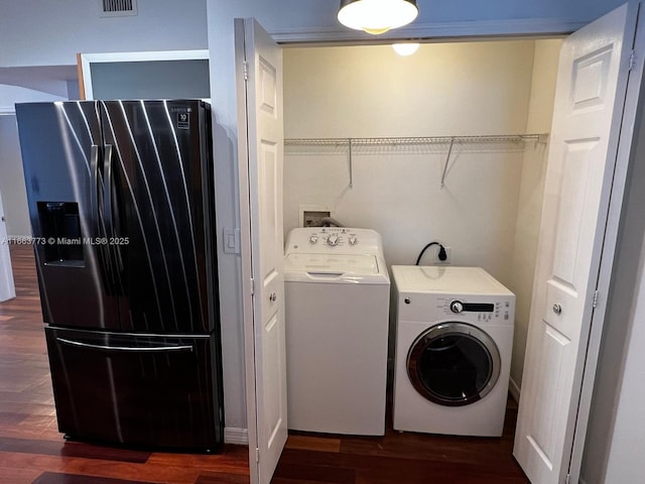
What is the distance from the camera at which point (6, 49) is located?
248 centimetres

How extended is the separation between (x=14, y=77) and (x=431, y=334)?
12.6 feet

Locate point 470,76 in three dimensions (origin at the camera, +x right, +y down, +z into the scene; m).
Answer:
(1.00, -1.12, 2.43)

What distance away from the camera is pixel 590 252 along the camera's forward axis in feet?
4.51

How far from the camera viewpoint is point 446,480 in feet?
6.01

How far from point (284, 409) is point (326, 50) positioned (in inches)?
92.6

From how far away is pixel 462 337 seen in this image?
78.8 inches

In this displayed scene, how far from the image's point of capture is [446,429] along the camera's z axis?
2.12 m

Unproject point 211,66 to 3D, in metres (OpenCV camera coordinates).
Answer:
(-0.53, -0.84, 1.72)

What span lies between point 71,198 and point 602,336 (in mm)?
2520

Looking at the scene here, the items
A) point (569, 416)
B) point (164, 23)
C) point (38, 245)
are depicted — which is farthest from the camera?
point (164, 23)

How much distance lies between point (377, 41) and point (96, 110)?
1.34m

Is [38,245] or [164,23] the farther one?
[164,23]

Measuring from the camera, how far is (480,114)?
2.46 m

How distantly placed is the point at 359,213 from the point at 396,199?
29cm

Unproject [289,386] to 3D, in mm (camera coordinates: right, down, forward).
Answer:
(-191, 844, 2090)

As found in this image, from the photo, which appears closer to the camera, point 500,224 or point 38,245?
point 38,245

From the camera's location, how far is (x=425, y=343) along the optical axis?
6.63 feet

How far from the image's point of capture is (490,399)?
80.5 inches

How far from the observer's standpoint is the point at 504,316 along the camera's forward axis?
6.40 feet

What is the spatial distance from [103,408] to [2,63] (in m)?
2.46

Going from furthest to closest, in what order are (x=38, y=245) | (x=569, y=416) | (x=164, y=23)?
1. (x=164, y=23)
2. (x=38, y=245)
3. (x=569, y=416)

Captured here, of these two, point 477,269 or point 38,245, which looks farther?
point 477,269
